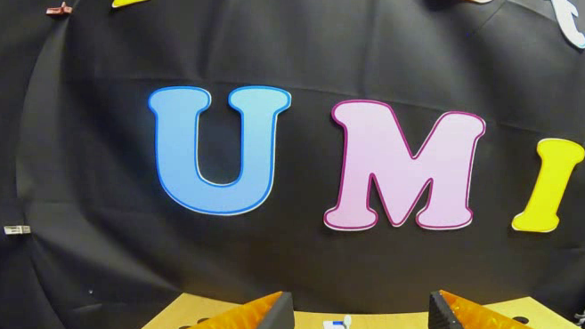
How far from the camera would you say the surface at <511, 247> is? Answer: 558 mm
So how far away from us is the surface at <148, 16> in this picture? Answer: 570 mm
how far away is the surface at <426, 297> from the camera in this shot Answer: 611 mm
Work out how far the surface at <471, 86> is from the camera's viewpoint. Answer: 542 mm
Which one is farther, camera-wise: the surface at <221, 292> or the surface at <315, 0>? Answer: The surface at <221, 292>
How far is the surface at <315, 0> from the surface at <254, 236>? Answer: 630 mm
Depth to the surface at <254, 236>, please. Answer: 620 mm
